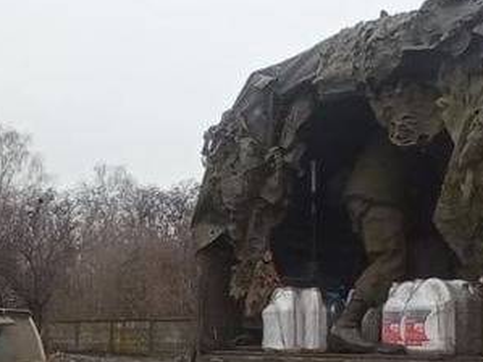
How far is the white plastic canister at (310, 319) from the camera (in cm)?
528.1
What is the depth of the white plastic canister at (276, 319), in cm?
531.2
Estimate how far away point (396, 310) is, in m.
4.68
